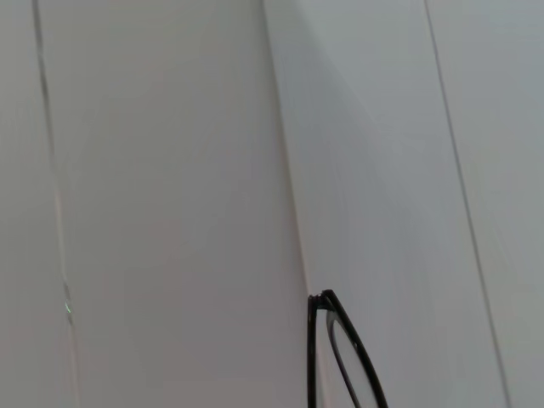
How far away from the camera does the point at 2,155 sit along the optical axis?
2.268 ft

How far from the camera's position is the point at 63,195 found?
2.222ft

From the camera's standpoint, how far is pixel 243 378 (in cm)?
66.3

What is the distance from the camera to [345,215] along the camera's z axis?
24.81 inches

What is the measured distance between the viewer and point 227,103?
691mm

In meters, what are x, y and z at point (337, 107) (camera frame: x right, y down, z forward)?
(0.075, -0.122, 0.640)

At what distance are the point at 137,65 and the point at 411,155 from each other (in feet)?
1.243

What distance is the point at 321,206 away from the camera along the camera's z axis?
64.5 centimetres

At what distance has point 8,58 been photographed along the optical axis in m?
0.686

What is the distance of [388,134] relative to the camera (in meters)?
0.618

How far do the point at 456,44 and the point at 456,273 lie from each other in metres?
0.259

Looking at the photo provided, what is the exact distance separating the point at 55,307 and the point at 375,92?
488mm

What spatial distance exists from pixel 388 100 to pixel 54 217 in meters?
0.449

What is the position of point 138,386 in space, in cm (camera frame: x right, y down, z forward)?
(-17.7, 22.9, 65.7)

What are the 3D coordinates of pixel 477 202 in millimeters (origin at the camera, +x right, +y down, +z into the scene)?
(222, -3, 578)

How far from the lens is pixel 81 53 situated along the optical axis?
691 millimetres

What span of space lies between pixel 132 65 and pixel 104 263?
0.265m

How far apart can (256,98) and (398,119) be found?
192 millimetres
